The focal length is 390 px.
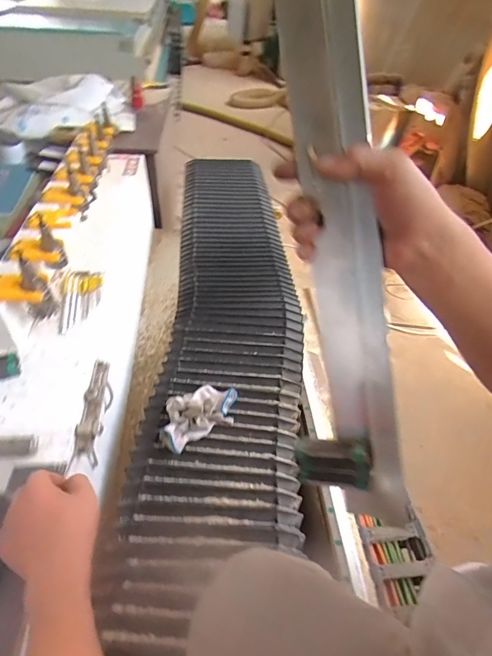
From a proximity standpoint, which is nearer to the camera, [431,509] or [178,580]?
[178,580]

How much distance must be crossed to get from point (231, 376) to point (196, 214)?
81.9 cm

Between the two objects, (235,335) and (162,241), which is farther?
(162,241)

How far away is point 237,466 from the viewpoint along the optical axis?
0.81m

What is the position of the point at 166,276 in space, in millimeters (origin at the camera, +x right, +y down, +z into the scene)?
(-311, -203, 1508)

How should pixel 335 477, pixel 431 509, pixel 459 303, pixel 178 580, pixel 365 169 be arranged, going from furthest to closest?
pixel 431 509
pixel 178 580
pixel 335 477
pixel 459 303
pixel 365 169

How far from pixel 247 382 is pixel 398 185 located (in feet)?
2.27

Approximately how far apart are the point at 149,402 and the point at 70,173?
0.61 meters

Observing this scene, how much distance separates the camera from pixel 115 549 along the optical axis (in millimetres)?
689

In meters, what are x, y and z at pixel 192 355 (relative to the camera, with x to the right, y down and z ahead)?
(-0.139, 0.070, 1.005)

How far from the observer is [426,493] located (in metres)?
1.36

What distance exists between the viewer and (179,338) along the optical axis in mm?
1054

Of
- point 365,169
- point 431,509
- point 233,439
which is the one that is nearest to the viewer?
point 365,169

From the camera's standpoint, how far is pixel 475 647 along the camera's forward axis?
326mm

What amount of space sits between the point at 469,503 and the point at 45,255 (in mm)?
1490

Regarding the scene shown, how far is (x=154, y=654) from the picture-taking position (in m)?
0.58

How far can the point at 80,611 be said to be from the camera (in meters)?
0.35

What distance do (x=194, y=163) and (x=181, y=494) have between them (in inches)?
59.98

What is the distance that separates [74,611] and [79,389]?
0.44 m

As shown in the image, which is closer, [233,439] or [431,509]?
[233,439]

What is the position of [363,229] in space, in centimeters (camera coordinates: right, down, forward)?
(10.3, -8.6, 33.7)

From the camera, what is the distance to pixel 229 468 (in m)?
0.81

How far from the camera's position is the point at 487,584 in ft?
1.19
